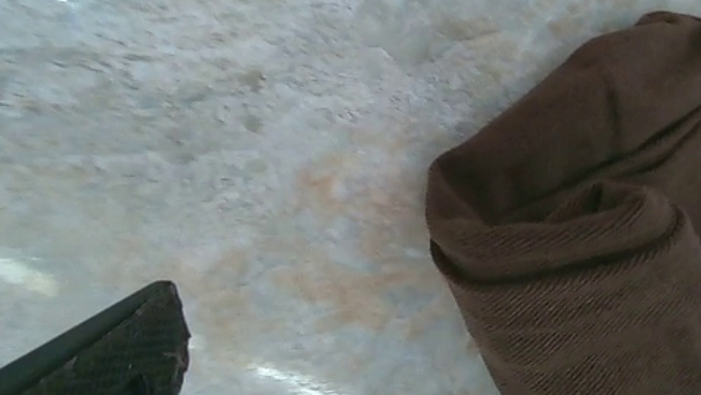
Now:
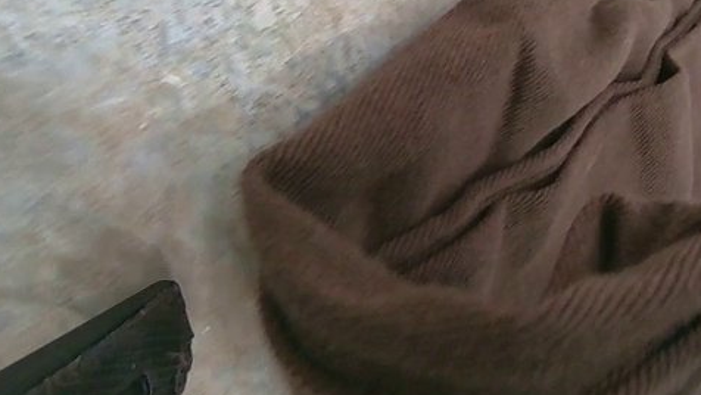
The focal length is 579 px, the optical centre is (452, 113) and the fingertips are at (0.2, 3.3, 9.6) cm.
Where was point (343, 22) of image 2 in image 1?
[502, 78]
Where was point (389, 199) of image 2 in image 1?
[523, 177]
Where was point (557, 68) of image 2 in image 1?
[640, 90]
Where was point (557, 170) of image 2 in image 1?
[663, 158]
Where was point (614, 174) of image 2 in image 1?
out of view
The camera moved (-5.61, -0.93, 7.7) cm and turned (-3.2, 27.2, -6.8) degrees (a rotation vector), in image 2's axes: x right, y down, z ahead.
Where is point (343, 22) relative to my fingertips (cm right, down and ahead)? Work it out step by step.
Same point in image 1: (502, 78)
Lens distortion: small
Without the rotation = (502, 78) rotated by (3.2, -27.2, 6.8) degrees = (222, 30)
Shift in x = 222 - 343 = -121 px
Pixels from centre = 222 - 452 = -230 px
Depth = (focal length * move right - pixels from centre * move ahead) / shift = (579 * (-5.61) - (-230) * 7.7) / (-121) = (-3248.19 - (-1771)) / (-121) = -1477.19 / (-121) = 12.2 cm
Right of the camera = (x - centre x) * depth / focal length = (343 - 452) * 12.2 / 579 = -2.3 cm
Down from the camera = (y - centre y) * depth / focal length = (22 - 113) * 12.2 / 579 = -1.9 cm
Offset = (right, down, depth) - fingertips = (-2.3, -1.9, 12.2) - (0.2, 3.3, 9.6) = (-2.5, -5.2, 2.6) cm
Between the fingers? no
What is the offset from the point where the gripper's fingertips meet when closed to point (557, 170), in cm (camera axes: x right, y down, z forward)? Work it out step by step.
Same point in image 1: (663, 158)
Lens distortion: small
Without the rotation = (663, 158) rotated by (3.2, -27.2, 6.8) degrees = (375, 131)
Shift in x = 375 - 557 = -182 px
Pixels from centre = 375 - 452 = -77 px
Depth = (focal length * move right - pixels from centre * move ahead) / shift = (579 * (-5.61) - (-77) * 7.7) / (-182) = (-3248.19 - (-592.9)) / (-182) = -2655.29 / (-182) = 14.6 cm
Right of the camera = (x - centre x) * depth / focal length = (557 - 452) * 14.6 / 579 = 2.6 cm
Down from the camera = (y - centre y) * depth / focal length = (170 - 113) * 14.6 / 579 = 1.4 cm
Offset = (right, down, depth) - fingertips = (2.6, 1.4, 14.6) - (0.2, 3.3, 9.6) = (2.4, -1.9, 5.0) cm
Between the fingers? no
